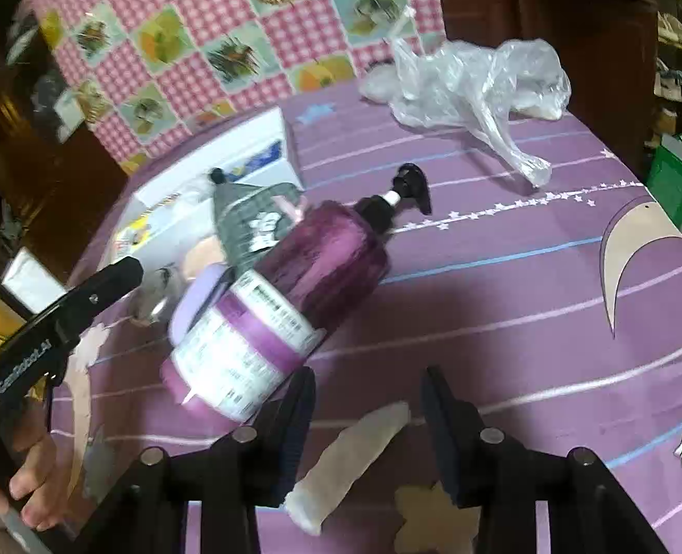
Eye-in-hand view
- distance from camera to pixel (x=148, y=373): 222 mm
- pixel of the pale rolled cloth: (x=349, y=467)
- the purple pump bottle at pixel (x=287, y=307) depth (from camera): 146 mm
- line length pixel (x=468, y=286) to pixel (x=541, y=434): 92 mm
